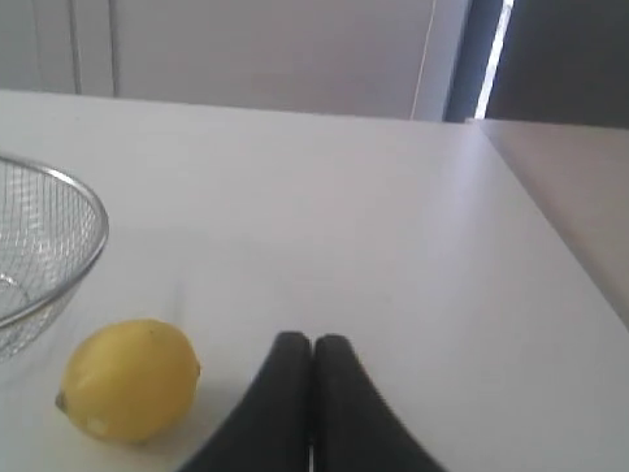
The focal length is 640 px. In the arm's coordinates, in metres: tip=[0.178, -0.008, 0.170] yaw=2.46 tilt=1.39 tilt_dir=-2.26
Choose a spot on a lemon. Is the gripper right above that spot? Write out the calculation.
Lemon: at (129, 377)
Where the gripper would land: below the image
Offset right in the image ≈ -0.074 m
Offset up in the image ≈ 0.125 m
Image right, in the arm's axes = (cos(yaw), sin(yaw)) = (cos(2.46), sin(2.46)) = (-0.777, 0.630)
Image up, in the arm's axes = (-sin(yaw), cos(yaw)) = (-0.630, -0.777)
Move = offset right × image right + offset up × image up = -0.074 × (-0.777, 0.630) + 0.125 × (-0.630, -0.777) = (-0.021, -0.144) m
New position = tip + move = (0.178, -0.008) + (-0.021, -0.144) = (0.157, -0.152) m
Length of the move = √((-0.021)² + (-0.144)²) = 0.146 m
Lined up (within 0.02 m)? 0.146 ≥ 0.02, so no
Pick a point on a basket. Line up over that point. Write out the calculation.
Basket: at (79, 200)
Where the gripper would land: below the image
Offset right in the image ≈ -0.135 m
Offset up in the image ≈ 0.258 m
Image right, in the arm's axes = (cos(yaw), sin(yaw)) = (cos(2.46), sin(2.46)) = (-0.777, 0.630)
Image up, in the arm's axes = (-sin(yaw), cos(yaw)) = (-0.630, -0.777)
Move = offset right × image right + offset up × image up = -0.135 × (-0.777, 0.630) + 0.258 × (-0.630, -0.777) = (-0.058, -0.286) m
New position = tip + move = (0.178, -0.008) + (-0.058, -0.286) = (0.120, -0.294) m
Length of the move = √((-0.058)² + (-0.286)²) = 0.292 m
Lined up before moving (within 0.02 m)? 0.292 ≥ 0.02, so no
